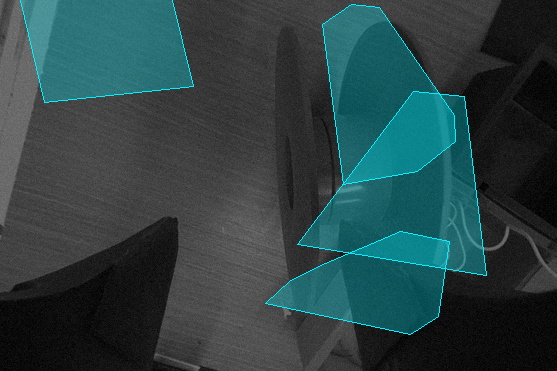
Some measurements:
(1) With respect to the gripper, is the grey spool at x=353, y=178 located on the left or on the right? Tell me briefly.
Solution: To center on the grey spool at x=353, y=178, the arm must translate right.
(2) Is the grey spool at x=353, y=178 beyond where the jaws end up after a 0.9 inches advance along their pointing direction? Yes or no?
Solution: yes
